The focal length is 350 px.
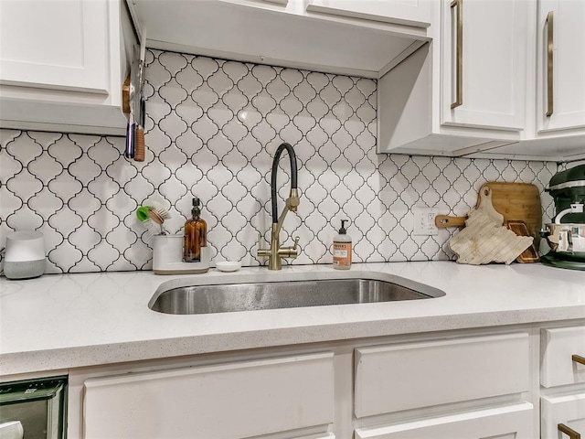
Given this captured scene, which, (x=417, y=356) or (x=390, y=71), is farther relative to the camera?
(x=390, y=71)

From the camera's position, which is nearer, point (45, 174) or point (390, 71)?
point (45, 174)

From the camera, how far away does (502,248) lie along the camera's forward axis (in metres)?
1.47

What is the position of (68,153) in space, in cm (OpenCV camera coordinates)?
(-74, -22, 115)

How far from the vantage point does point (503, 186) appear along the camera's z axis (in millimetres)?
1627

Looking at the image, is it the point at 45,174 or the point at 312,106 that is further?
the point at 312,106

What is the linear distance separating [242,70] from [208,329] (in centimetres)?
103

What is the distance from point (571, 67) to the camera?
1238 mm

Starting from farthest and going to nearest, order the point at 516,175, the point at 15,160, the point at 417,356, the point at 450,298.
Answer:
1. the point at 516,175
2. the point at 15,160
3. the point at 450,298
4. the point at 417,356

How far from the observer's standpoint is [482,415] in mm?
795

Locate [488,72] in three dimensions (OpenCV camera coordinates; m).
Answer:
(0.68, -0.51, 1.21)

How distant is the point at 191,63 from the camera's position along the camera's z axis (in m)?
1.27

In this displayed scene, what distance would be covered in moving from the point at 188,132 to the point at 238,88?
25 cm

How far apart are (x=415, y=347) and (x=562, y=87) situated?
115 cm

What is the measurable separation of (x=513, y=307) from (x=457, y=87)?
28.6 inches

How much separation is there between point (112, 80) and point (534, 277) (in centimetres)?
142

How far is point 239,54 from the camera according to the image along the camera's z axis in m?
1.28

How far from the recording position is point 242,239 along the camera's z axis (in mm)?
1331

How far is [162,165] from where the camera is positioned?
1.25m

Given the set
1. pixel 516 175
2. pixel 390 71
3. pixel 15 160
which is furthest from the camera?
pixel 516 175

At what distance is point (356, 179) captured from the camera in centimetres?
147

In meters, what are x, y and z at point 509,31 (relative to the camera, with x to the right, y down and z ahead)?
(0.77, -0.66, 1.23)

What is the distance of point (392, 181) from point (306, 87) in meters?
0.54
